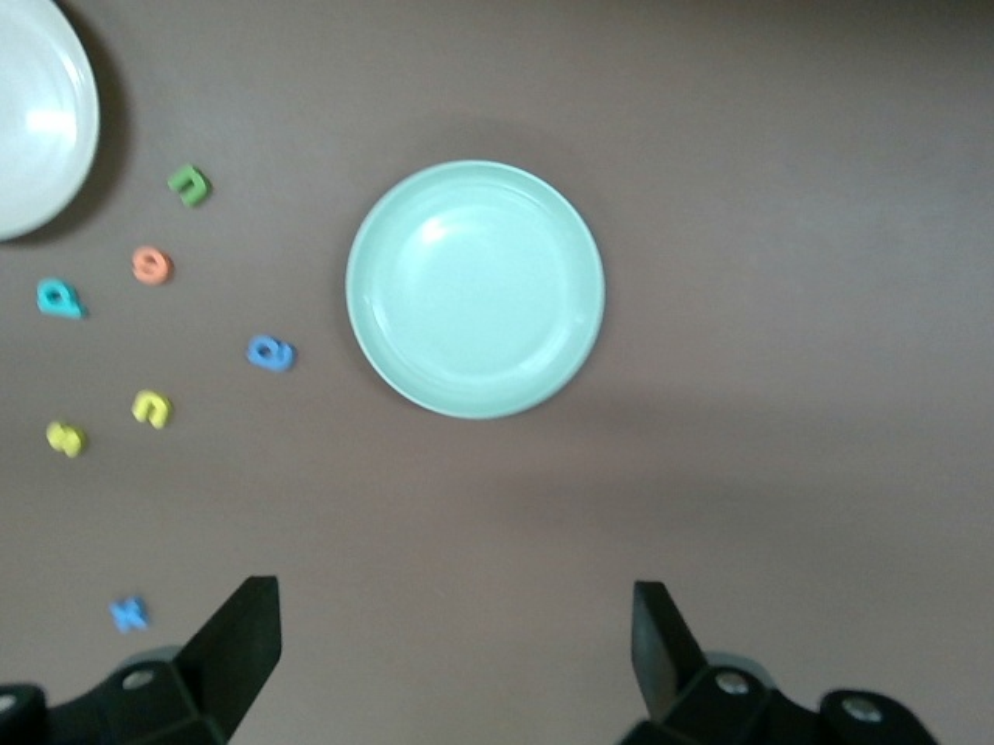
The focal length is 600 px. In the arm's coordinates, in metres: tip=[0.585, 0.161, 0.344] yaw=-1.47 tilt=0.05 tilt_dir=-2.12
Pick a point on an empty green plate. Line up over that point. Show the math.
Empty green plate: at (474, 287)
Going straight down, the gripper lands at: (466, 387)
Error right in the picture ≈ 0.009 m
Error up in the picture ≈ 0.080 m
Picture right, in the arm's axes = (cos(yaw), sin(yaw)) = (cos(-1.47), sin(-1.47)) = (0.101, -0.995)
Picture up, in the arm's axes = (-sin(yaw), cos(yaw)) = (0.995, 0.101)
Move = error right × picture right + error up × picture up = 0.009 × (0.101, -0.995) + 0.080 × (0.995, 0.101) = (0.081, -0.001) m
New position = tip + move = (0.585, 0.161) + (0.081, -0.001) = (0.666, 0.160) m
Length of the move = √(0.081² + (-0.001)²) = 0.081 m
Lined up before moving (within 0.02 m)? 0.081 ≥ 0.02, so no
